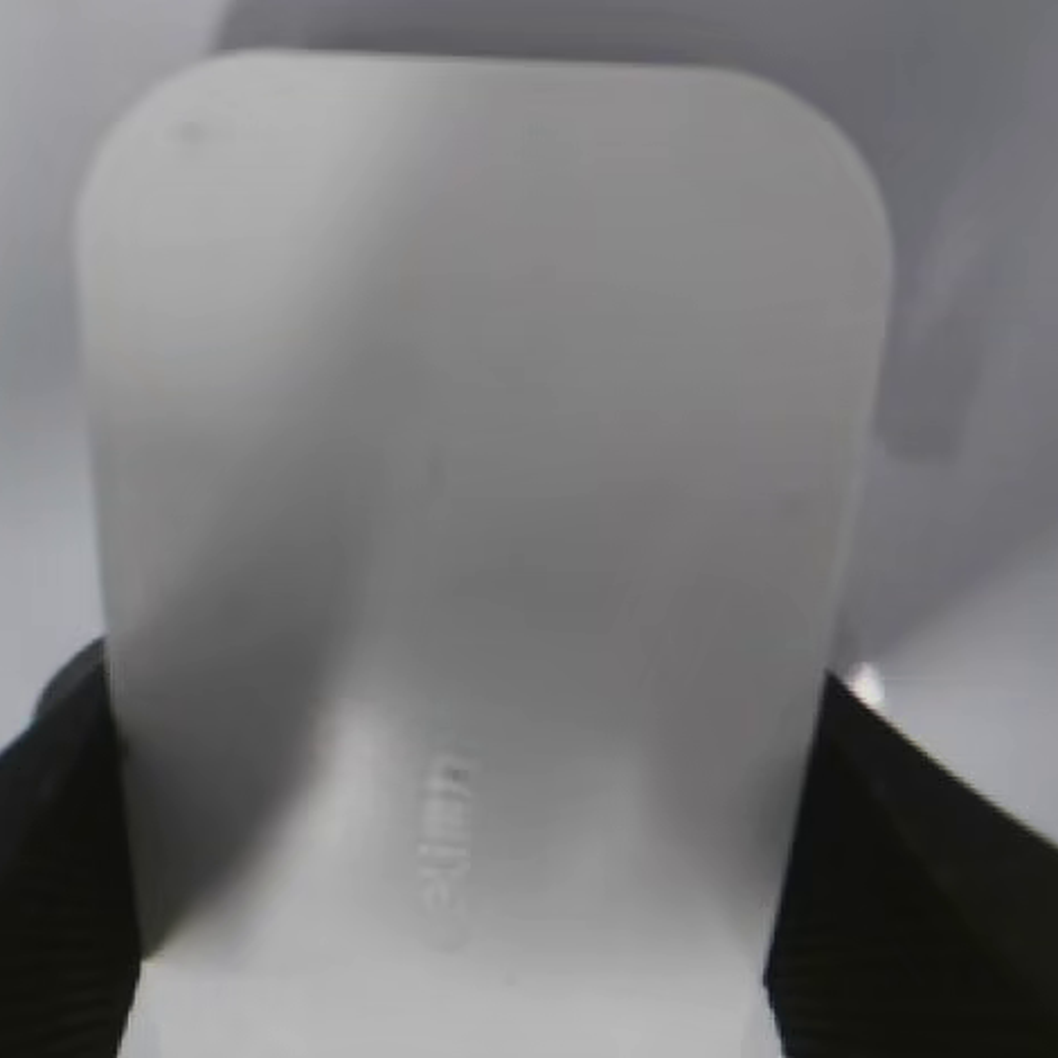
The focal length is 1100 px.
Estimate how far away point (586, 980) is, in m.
0.110
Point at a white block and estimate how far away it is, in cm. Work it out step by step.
Pixel: (476, 494)
Edges: (102, 554), (843, 554)
Size in the image = 843 - 102 = 741 px
Actual size ~ 6.5 cm
Distance = focal length * actual size / size in the image = 1100 * 6.5 / 741 = 9.6 cm
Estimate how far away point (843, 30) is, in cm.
9.9
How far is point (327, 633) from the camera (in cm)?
9.9
